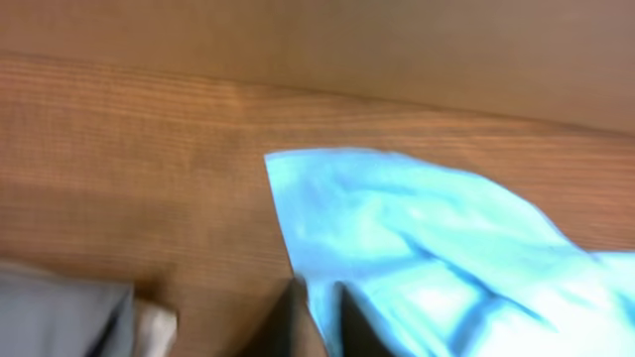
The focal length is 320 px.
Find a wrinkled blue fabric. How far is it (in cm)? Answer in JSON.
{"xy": [477, 284], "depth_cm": 20.9}
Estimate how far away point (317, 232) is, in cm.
22.7
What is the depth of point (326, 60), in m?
0.228
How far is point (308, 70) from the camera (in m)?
0.243
